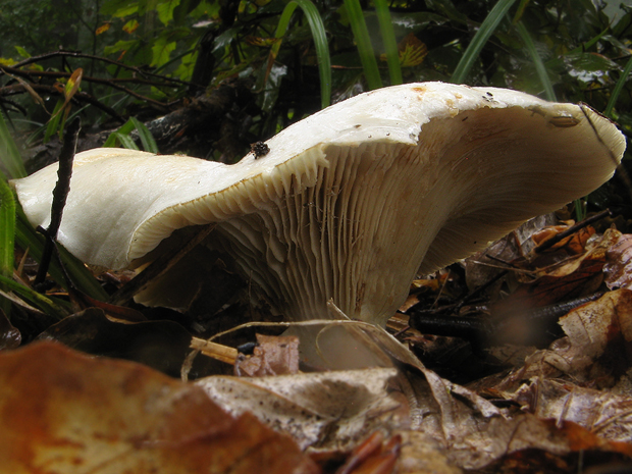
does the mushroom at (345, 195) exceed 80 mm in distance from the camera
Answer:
yes
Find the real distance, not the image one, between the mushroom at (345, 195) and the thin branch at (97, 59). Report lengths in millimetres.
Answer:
183 mm
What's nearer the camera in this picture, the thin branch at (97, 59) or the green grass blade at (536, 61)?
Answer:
the green grass blade
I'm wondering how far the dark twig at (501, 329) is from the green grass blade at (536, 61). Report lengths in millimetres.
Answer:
99 mm
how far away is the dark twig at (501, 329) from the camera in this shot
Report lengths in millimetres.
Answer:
146 mm
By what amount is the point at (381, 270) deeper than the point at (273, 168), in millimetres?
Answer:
32 mm
